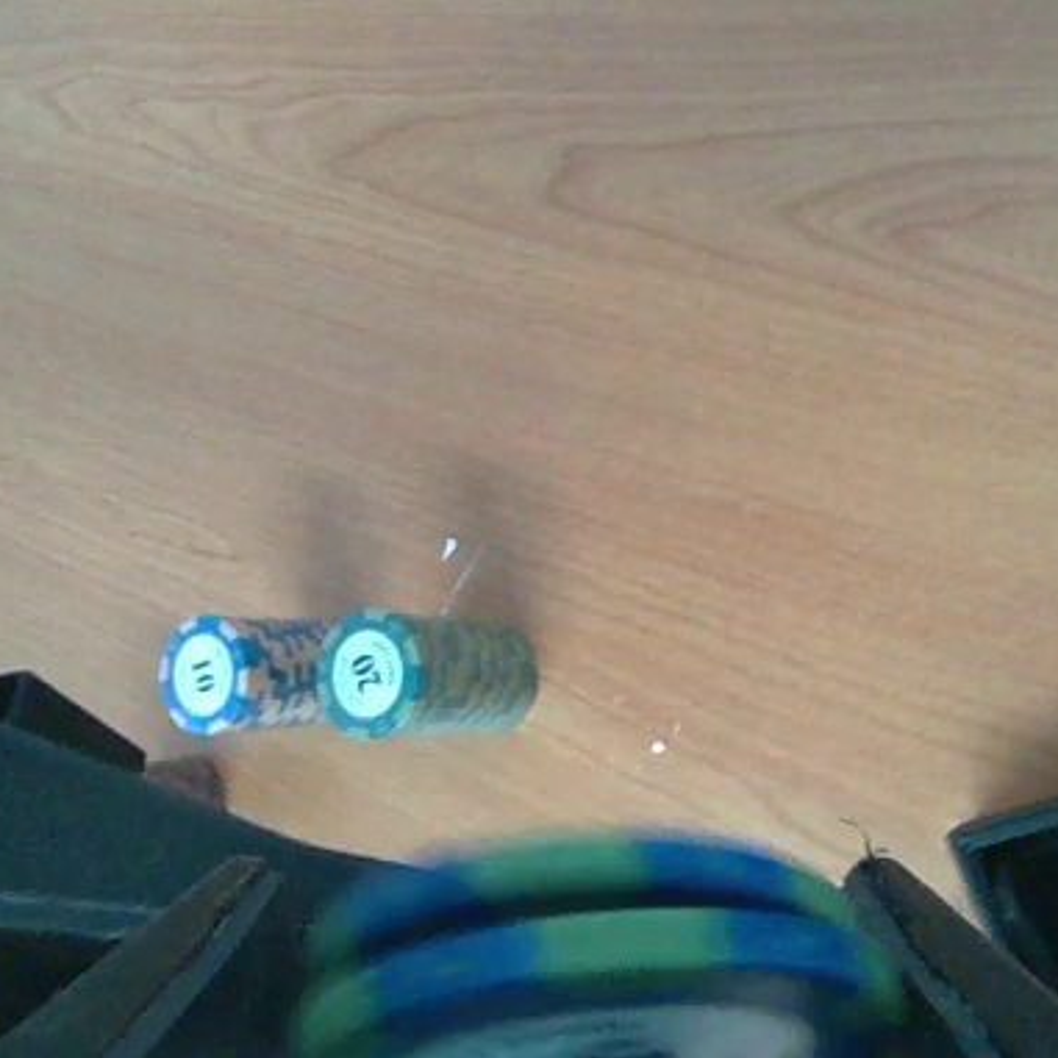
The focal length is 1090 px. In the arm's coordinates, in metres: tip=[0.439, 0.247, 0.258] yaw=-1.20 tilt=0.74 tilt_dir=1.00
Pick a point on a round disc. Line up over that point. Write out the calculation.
Round disc: pixel (587, 1020)
Spot straight below the gripper: (560, 911)
Error right in the picture ≈ 0.012 m
Error up in the picture ≈ -0.002 m
Picture right, in the arm's axes = (cos(yaw), sin(yaw)) = (cos(-1.20), sin(-1.20)) = (0.362, -0.932)
Picture up, in the arm's axes = (-sin(yaw), cos(yaw)) = (0.932, 0.362)
Move = error right × picture right + error up × picture up = 0.012 × (0.362, -0.932) + (-0.002) × (0.932, 0.362) = (0.002, -0.012) m
New position = tip + move = (0.439, 0.247) + (0.002, -0.012) = (0.441, 0.235) m
Distance to move = √(0.002² + (-0.012)²) = 0.012 m
Lined up before moving (within 0.02 m)? 0.012 < 0.02, so yes
